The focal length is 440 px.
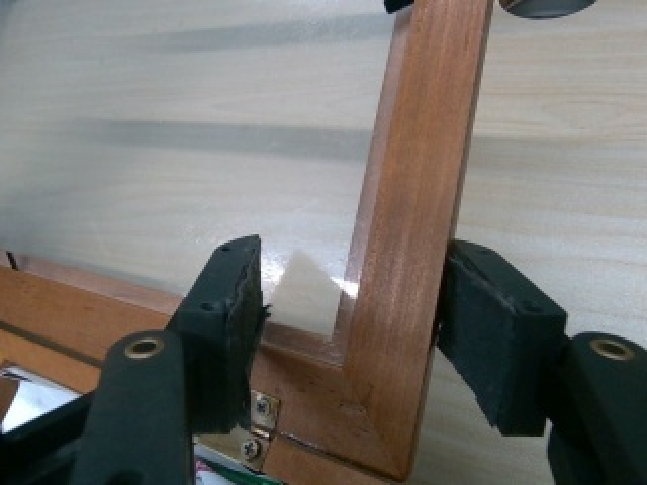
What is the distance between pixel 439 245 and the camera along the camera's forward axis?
0.089m

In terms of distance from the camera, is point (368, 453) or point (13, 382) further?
point (13, 382)

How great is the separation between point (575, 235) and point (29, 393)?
0.181m

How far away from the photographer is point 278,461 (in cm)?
7.9

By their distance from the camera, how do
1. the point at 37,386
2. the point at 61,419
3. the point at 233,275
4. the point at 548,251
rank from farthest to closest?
the point at 548,251
the point at 37,386
the point at 233,275
the point at 61,419

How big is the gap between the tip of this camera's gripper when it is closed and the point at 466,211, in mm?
82

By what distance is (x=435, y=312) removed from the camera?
85mm

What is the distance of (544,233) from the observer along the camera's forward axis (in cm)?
16.0

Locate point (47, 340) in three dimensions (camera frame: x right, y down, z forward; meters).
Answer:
(-0.080, 0.028, 0.125)

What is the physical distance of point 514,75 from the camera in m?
0.204

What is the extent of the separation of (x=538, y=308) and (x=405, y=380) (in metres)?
0.027

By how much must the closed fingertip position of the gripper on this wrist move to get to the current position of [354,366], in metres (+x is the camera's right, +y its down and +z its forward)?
(0.000, 0.018, -0.026)

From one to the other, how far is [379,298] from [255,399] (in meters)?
0.032

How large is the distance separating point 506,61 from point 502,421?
0.188 meters

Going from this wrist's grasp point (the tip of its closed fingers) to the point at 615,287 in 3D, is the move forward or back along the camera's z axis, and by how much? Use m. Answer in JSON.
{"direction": "forward", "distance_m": 0.031}

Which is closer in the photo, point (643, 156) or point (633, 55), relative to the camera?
point (643, 156)

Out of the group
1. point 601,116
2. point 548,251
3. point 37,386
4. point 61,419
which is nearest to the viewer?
point 61,419

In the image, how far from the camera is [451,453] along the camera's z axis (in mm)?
133

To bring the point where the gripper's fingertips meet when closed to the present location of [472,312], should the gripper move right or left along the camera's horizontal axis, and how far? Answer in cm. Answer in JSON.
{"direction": "right", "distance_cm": 2.1}

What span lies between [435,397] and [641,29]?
0.187 m

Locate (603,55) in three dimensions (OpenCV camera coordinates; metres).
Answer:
(0.124, -0.083, 0.195)

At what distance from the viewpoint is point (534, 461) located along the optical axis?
0.403 ft

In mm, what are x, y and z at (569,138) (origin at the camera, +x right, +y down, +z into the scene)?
(99, -42, 178)

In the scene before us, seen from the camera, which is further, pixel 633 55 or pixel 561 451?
pixel 633 55

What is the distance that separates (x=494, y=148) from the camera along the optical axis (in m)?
0.186

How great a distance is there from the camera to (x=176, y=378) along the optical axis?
59 mm

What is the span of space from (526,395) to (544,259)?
0.095m
